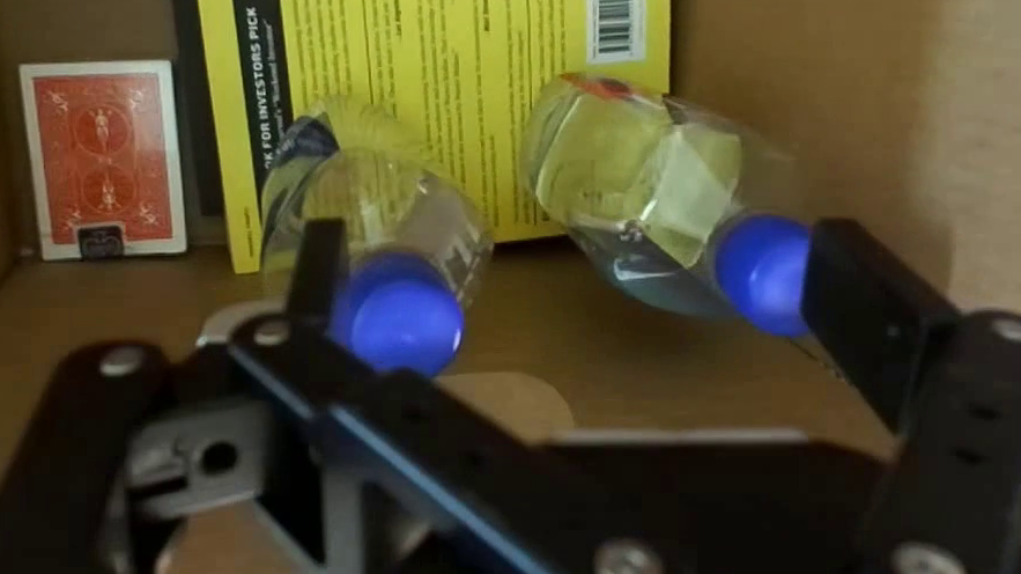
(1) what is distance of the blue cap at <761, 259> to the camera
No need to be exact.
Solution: 0.23 m
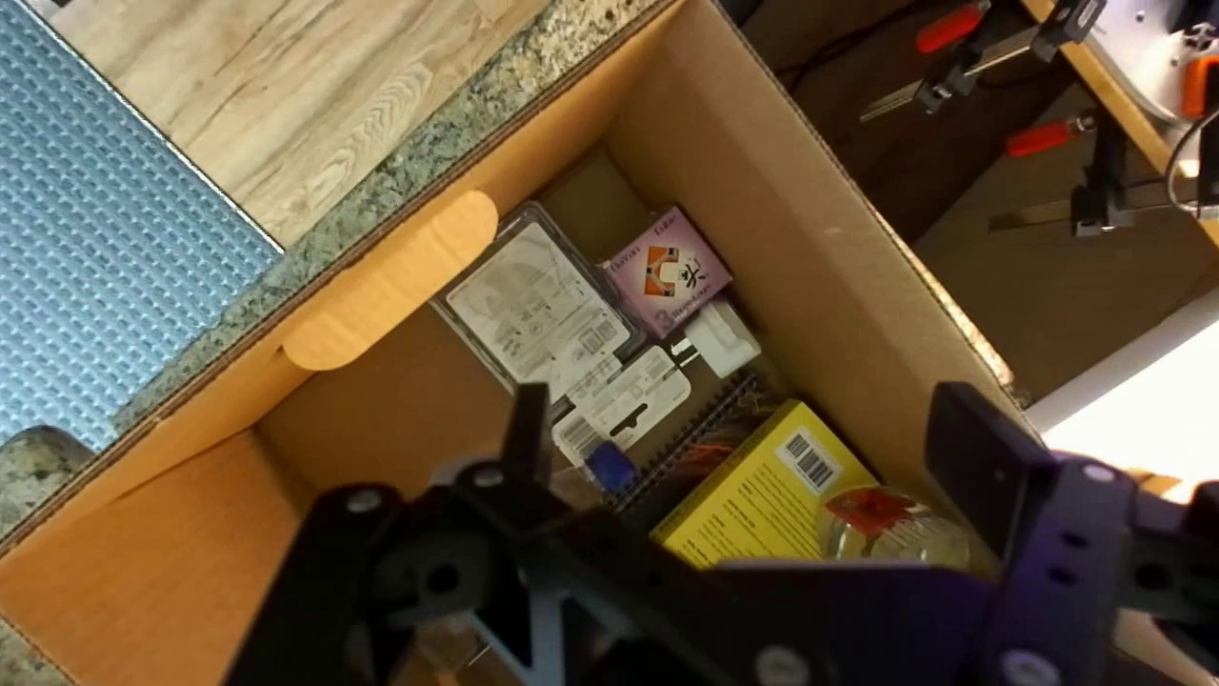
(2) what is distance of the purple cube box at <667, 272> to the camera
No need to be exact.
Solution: 0.44 m
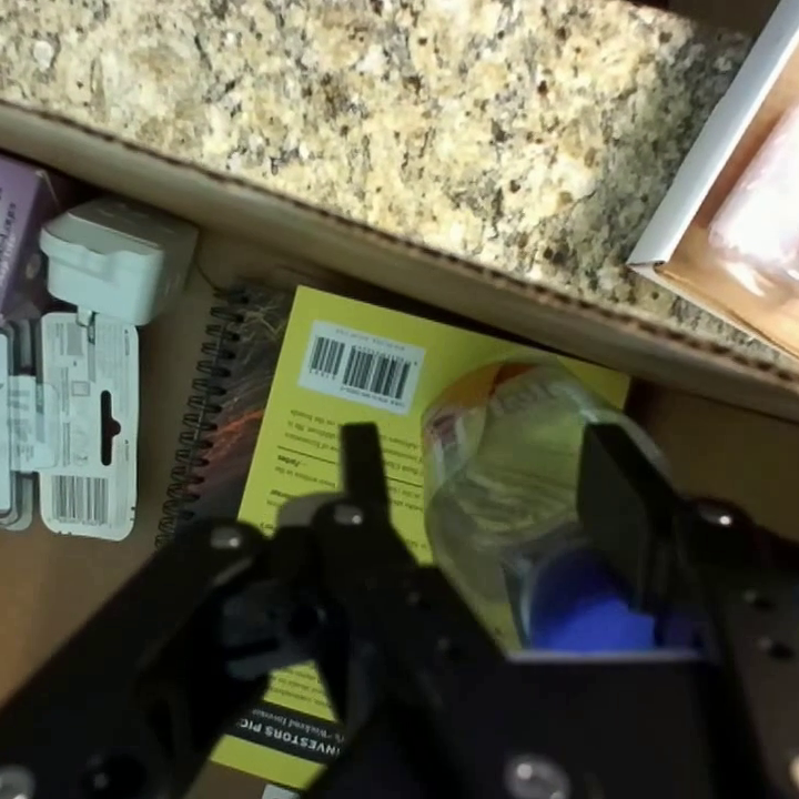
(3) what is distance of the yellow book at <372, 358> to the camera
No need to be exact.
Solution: 0.33 m
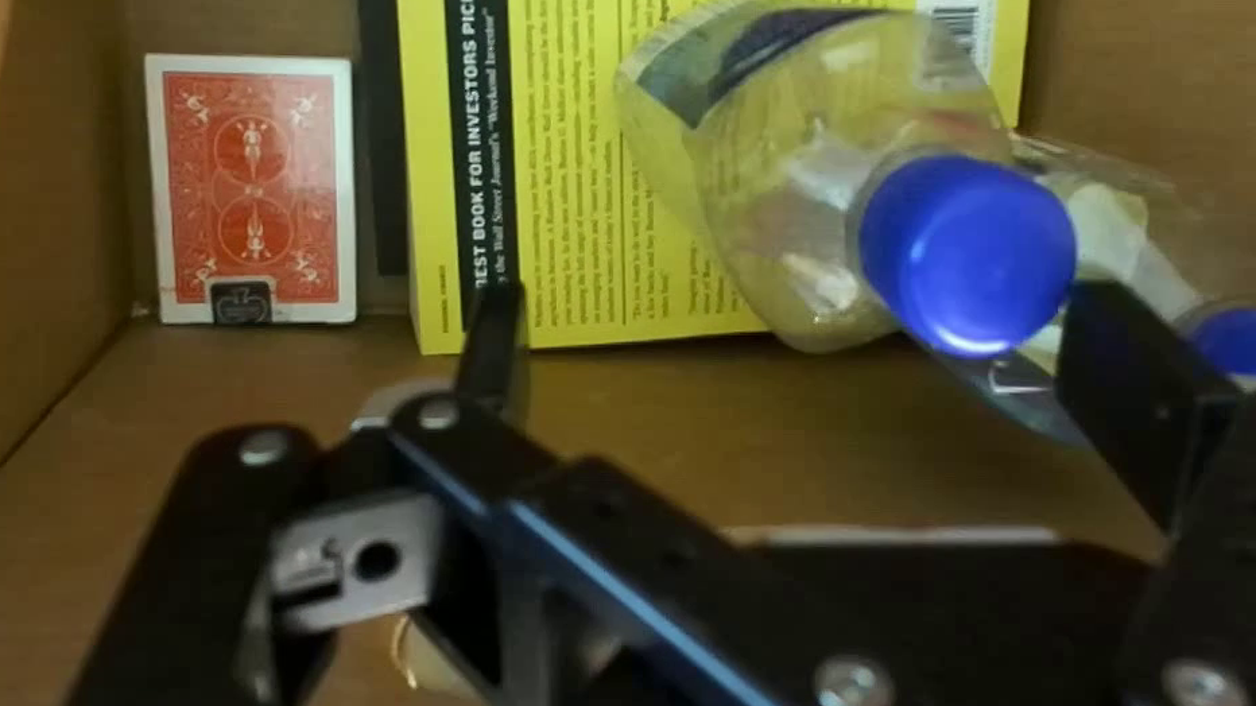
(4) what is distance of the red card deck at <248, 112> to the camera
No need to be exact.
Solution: 0.33 m
